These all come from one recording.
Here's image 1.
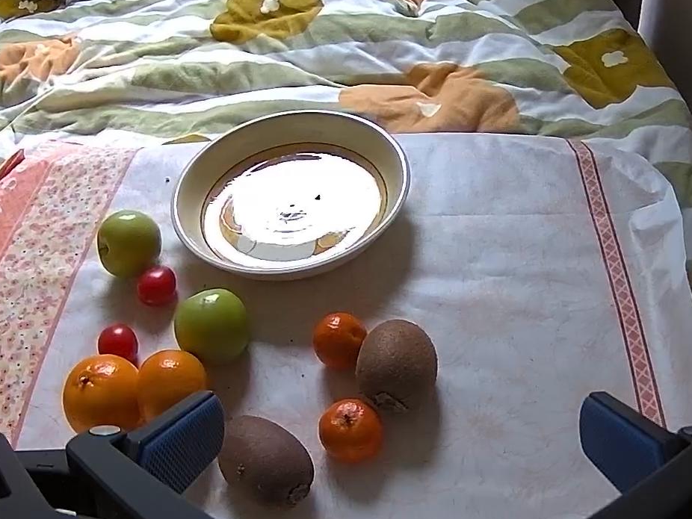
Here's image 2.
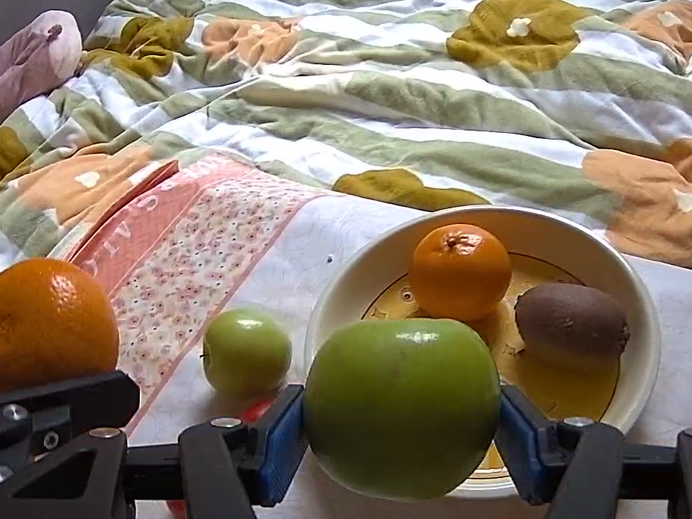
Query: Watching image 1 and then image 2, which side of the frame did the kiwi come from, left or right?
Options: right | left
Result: left
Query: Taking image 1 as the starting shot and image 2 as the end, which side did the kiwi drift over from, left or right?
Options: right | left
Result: left
